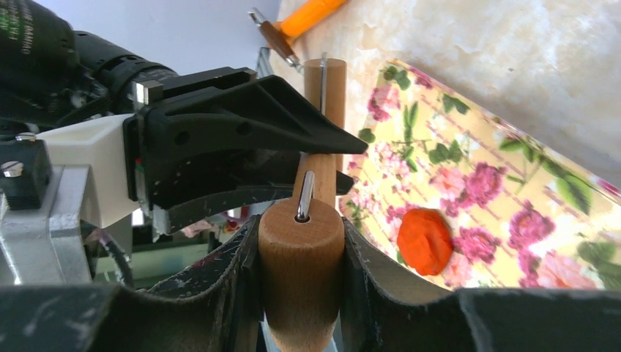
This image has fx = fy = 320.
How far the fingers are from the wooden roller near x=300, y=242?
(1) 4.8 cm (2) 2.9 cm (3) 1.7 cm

(1) 4.8 cm

